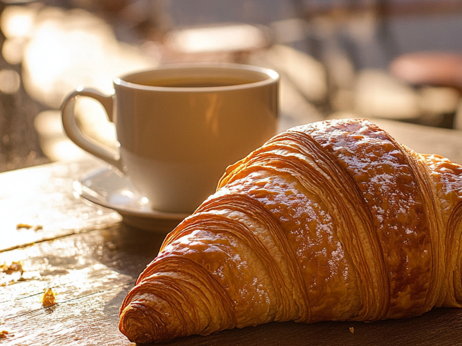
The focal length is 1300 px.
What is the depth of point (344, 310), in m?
0.496
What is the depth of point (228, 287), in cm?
48.5
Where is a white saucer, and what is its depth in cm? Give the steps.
Location: (124, 200)
Opposite edges: (83, 178), (175, 226)
Size in pixels = √((175 − 83)² + (226 − 178)²) = 104 px
Actual size ≈ 4.9 cm
Distance from the camera = focal length × actual size / size in pixels = 1300 × 4.9 / 104 = 61.3 cm
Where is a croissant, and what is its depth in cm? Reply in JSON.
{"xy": [327, 237], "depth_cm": 49.1}
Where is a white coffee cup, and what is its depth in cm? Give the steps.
Location: (182, 127)
Opposite edges: (84, 149), (277, 104)
Size in pixels = √((277 − 84)² + (149 − 104)²) = 198 px
Actual size ≈ 9.0 cm
Distance from the camera = focal length × actual size / size in pixels = 1300 × 9.0 / 198 = 59.1 cm
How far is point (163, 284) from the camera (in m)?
0.481
